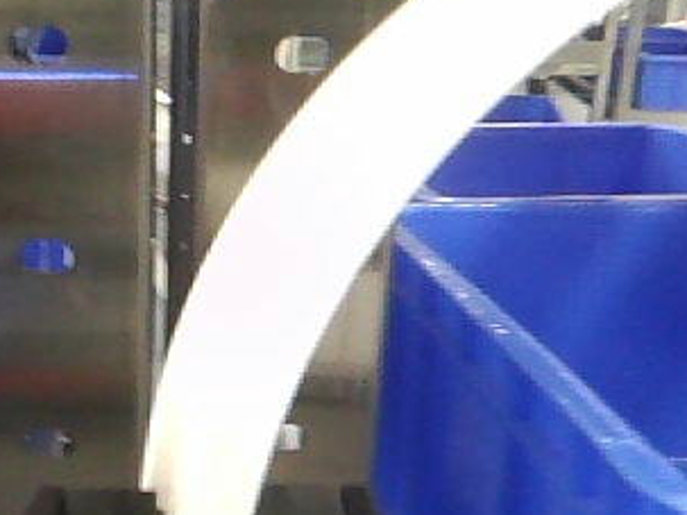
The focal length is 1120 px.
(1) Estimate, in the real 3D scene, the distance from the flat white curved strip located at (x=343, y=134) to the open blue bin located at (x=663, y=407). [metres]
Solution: 0.633 metres
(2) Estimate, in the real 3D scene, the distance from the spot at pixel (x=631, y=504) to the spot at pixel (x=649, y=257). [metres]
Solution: 0.395 metres
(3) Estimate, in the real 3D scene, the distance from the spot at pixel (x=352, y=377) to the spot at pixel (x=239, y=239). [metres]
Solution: 0.236 metres
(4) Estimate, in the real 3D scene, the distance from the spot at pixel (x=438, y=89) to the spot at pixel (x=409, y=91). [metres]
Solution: 0.003 metres
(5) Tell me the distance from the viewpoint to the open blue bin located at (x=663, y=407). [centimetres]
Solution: 70.4 centimetres
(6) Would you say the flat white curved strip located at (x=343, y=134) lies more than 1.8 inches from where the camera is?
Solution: yes
